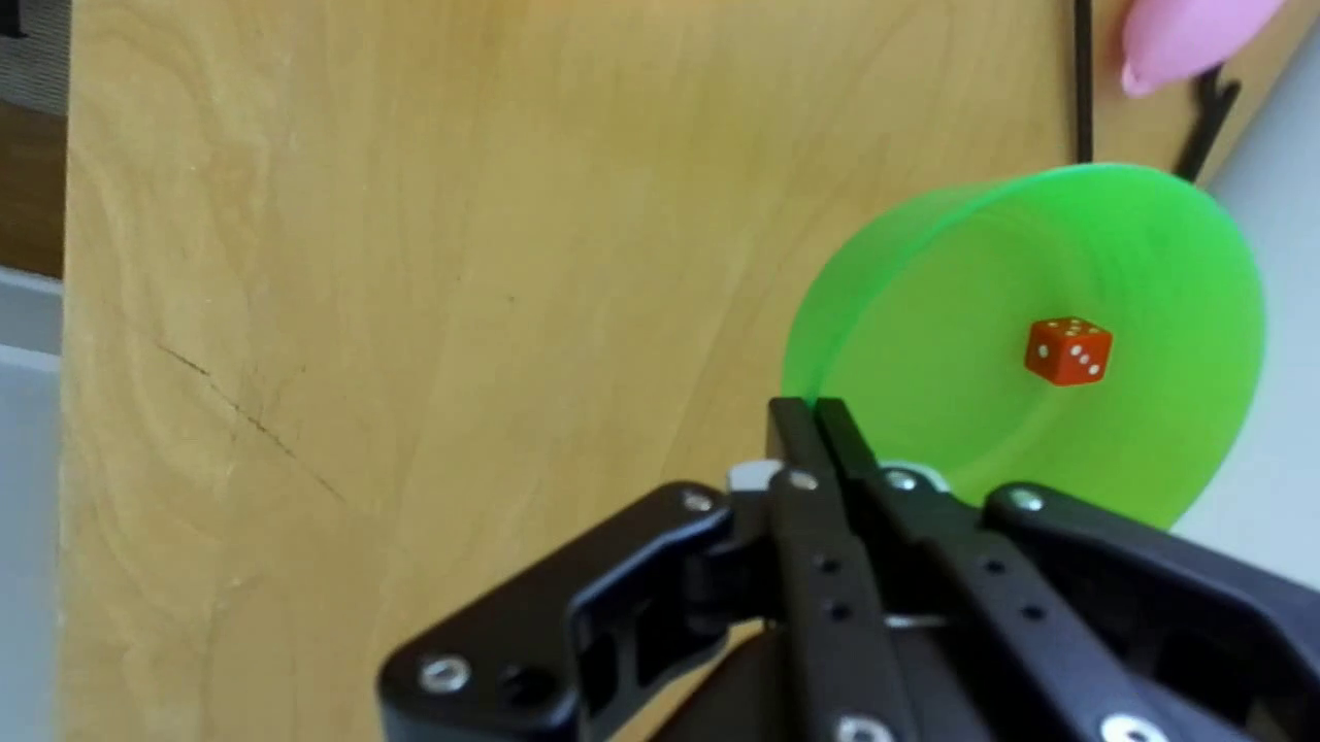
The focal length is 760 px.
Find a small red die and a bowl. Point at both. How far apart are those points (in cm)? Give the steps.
Small red die: at (1067, 352), depth ≈ 20.8 cm
Bowl: at (949, 340), depth ≈ 21.8 cm
Offset in the image plane ≈ 2.9 cm
Depth offset = 21.8 - 20.8 = 1.0 cm
Distance = √(offset in the image plane² + depth offset²) = √(2.9² + 1.0²) = 3.1 cm
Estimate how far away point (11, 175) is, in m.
0.969
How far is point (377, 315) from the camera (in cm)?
32.7
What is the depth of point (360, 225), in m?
0.307
